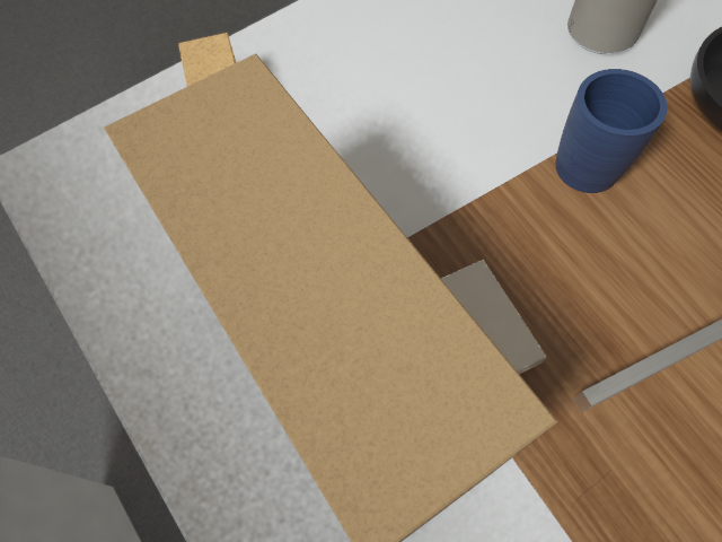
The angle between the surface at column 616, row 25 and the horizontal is 90°.
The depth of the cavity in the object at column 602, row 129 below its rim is 5.7 centimetres.
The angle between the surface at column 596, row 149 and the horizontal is 88°.
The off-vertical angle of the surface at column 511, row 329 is 90°.
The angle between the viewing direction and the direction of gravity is 27°.
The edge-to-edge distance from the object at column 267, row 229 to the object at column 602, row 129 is 15.4 centimetres.
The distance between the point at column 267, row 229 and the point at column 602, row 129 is 21.0 centimetres.
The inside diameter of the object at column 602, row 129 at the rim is 4.2 centimetres.
